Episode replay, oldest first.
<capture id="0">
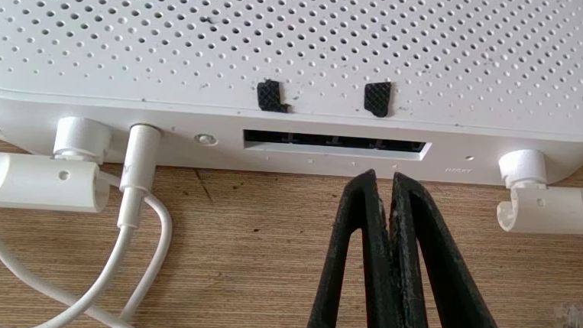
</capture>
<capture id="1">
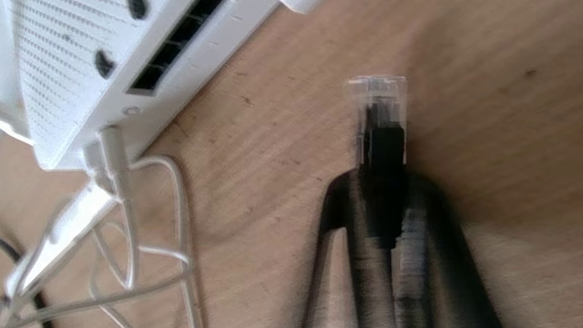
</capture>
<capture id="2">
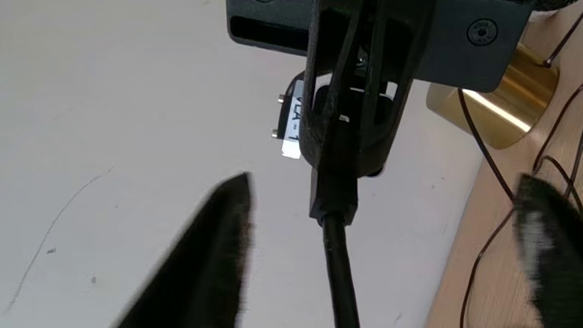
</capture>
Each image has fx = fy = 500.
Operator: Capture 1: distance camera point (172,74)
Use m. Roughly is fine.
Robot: 0.18 m
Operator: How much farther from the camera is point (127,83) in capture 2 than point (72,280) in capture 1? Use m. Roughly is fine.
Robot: 0.28 m
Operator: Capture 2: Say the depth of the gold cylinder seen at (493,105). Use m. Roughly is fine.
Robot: 0.54 m
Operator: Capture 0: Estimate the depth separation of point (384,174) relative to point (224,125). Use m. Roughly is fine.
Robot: 0.03 m
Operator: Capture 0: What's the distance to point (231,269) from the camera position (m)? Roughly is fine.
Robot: 0.15 m
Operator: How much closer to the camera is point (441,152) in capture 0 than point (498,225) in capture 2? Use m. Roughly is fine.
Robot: 0.35 m
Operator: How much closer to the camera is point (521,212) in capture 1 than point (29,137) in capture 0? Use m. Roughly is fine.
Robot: 0.05 m
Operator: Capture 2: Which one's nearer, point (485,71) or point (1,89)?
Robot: point (485,71)
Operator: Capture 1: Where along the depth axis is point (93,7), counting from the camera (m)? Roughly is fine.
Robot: 0.17 m
